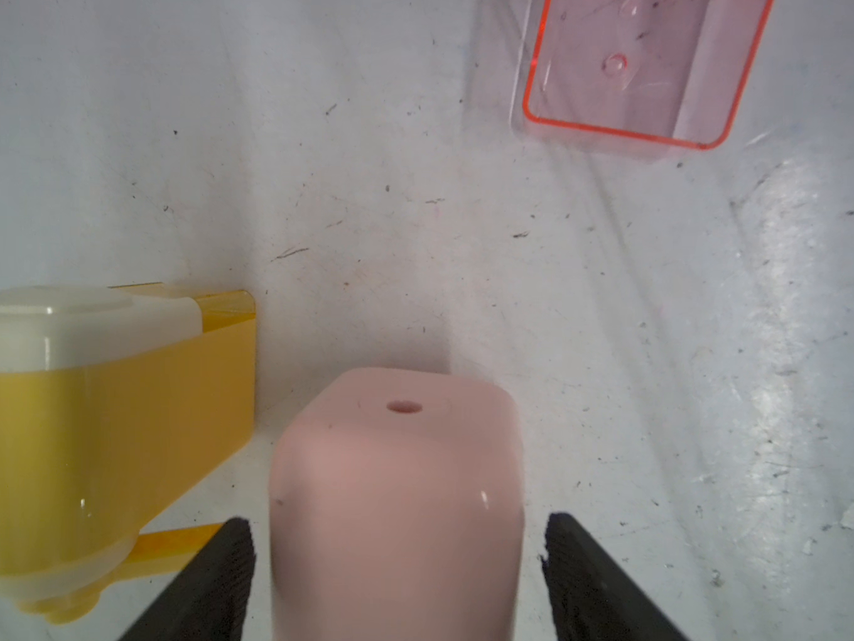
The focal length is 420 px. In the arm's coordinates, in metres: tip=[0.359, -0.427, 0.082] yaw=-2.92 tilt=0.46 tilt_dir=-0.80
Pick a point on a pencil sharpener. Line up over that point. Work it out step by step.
Pencil sharpener: pixel (394, 457)
Going straight down, the gripper lands at: (374, 530)
Offset right in the picture ~ 0.008 m
Offset up in the picture ~ 0.024 m
Picture right, in the arm's axes = (cos(yaw), sin(yaw)) = (cos(-2.92), sin(-2.92)) = (-0.976, -0.220)
Picture up, in the arm's axes = (-sin(yaw), cos(yaw)) = (0.220, -0.976)
Move = offset right * picture right + offset up * picture up = 0.008 * (-0.976, -0.220) + 0.024 * (0.220, -0.976) = (-0.003, -0.025) m
Goal = tip + move = (0.359, -0.427) + (-0.003, -0.025) = (0.356, -0.452) m
Distance to move = sqrt((-0.003)**2 + (-0.025)**2) = 0.025 m
Lined up before the move (within 0.02 m)? 0.025 >= 0.02, so no
